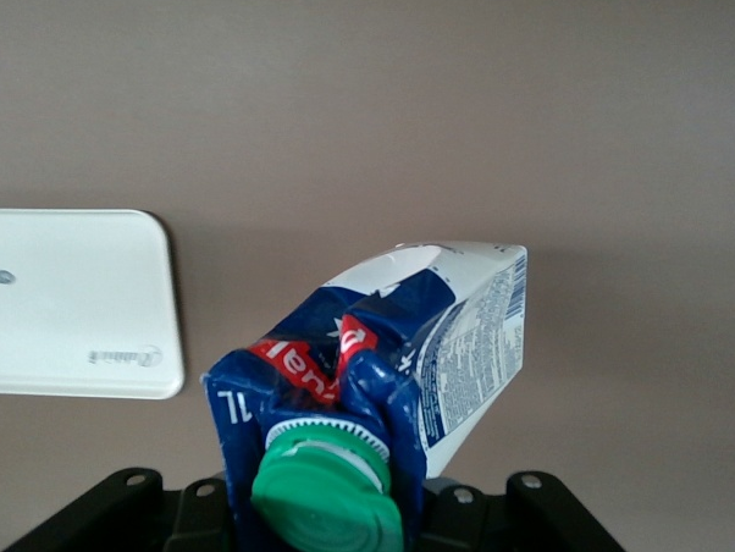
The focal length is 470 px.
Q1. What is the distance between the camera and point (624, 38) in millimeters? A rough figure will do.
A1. 416 mm.

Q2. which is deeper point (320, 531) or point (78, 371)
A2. Point (78, 371).

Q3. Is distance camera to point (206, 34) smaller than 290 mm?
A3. No.

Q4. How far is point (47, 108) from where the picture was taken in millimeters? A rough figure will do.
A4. 477 mm.

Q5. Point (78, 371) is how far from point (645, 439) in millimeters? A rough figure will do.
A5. 659 mm.

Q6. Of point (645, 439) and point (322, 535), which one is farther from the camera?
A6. Point (645, 439).

